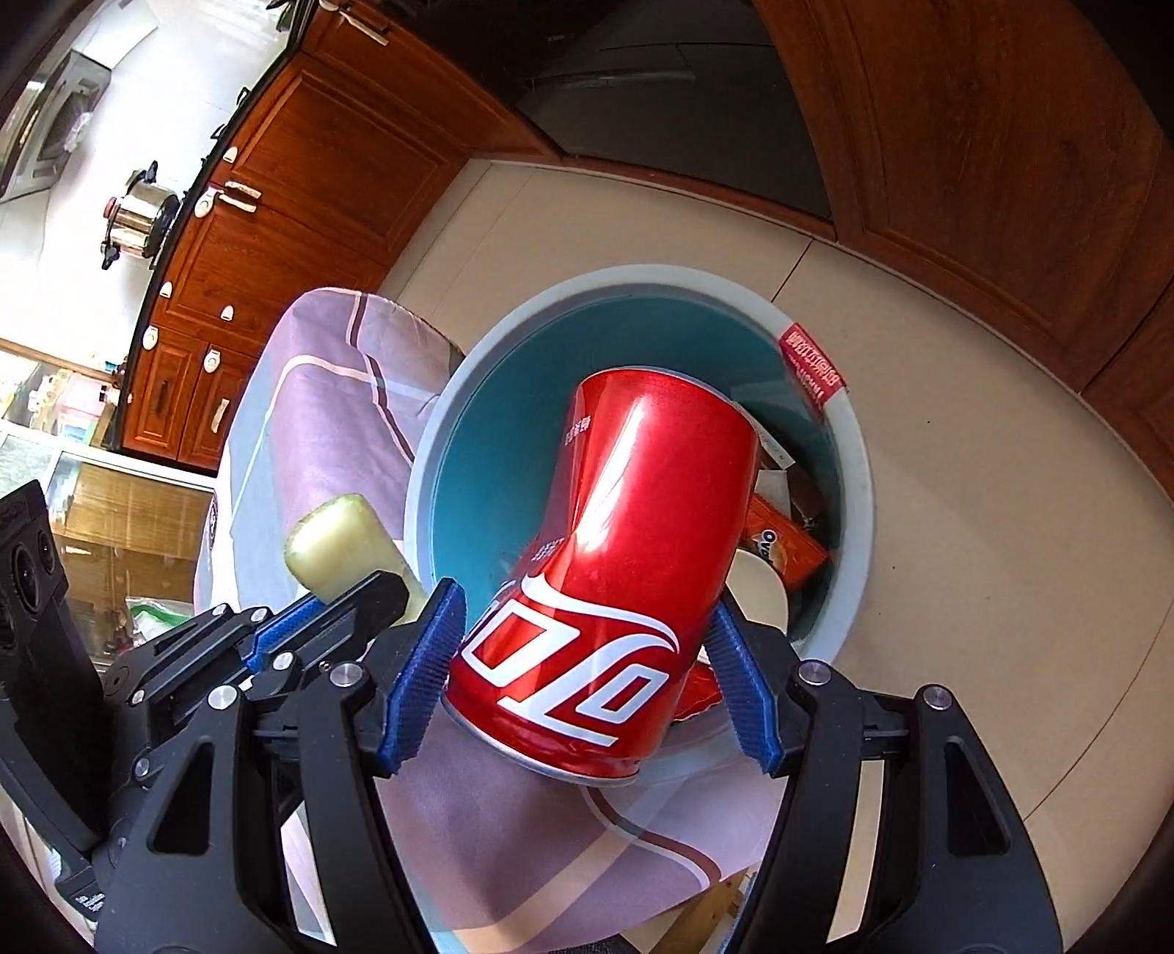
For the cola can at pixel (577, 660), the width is 4.3 cm.
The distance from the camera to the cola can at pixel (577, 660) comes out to 8.4 cm.
